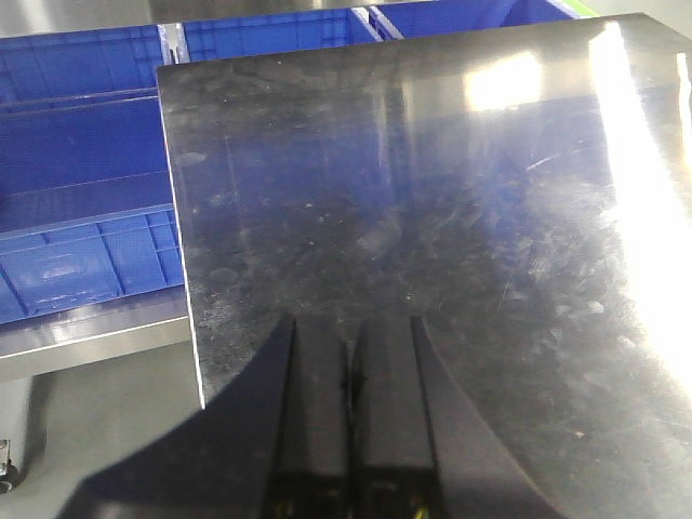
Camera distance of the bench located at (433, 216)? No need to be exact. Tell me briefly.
Measured from the camera, the bench located at (433, 216) is 38 centimetres away.
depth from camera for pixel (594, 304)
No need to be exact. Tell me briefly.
Measured from the camera, pixel (594, 304) is 32 centimetres away.
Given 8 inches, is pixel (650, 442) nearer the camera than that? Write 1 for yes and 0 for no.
0
